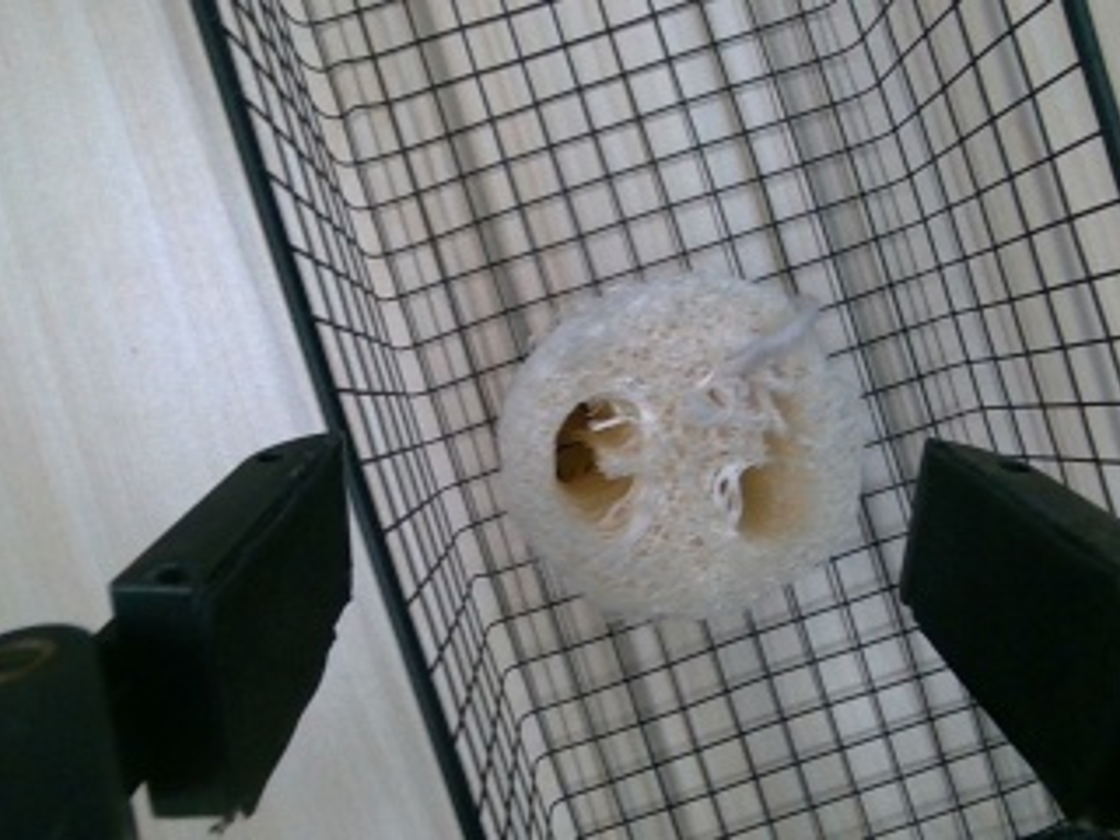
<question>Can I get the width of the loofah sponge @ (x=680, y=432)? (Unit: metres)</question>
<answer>Around 0.060 m across.</answer>
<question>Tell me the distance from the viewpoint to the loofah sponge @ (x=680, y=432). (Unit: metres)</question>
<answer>Its depth is about 0.129 m.</answer>
